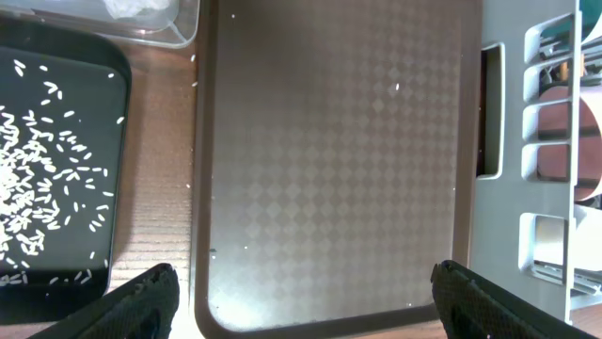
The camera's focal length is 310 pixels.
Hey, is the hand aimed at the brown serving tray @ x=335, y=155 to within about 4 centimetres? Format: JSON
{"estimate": false}
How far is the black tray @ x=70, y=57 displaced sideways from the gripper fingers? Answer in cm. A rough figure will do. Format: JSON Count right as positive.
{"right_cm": -17}
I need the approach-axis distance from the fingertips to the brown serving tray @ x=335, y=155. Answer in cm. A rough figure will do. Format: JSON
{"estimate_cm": 20}
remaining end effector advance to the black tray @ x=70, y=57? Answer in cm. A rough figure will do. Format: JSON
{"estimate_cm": 16}
